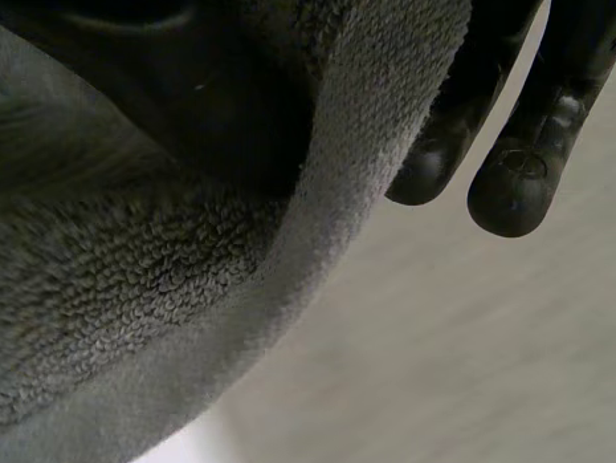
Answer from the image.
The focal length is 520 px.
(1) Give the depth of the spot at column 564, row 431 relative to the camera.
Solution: Around 47.4 cm.
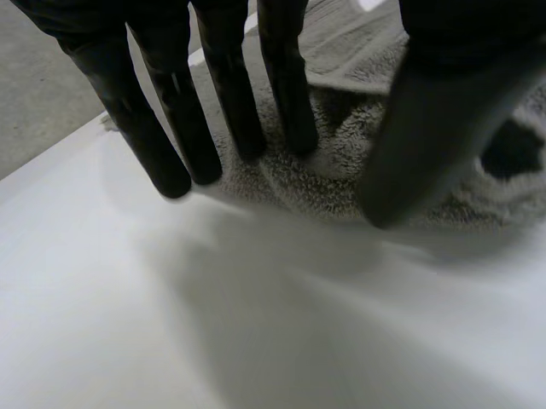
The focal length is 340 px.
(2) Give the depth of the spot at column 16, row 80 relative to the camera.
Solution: Around 50.4 cm.
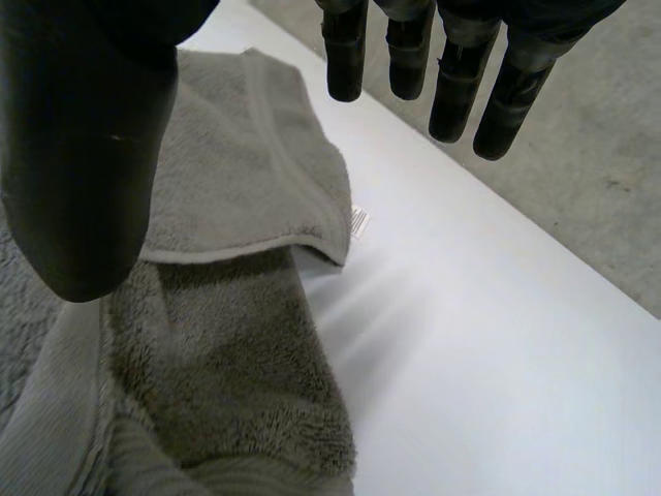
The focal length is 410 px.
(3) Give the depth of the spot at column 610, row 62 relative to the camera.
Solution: Around 51.3 cm.
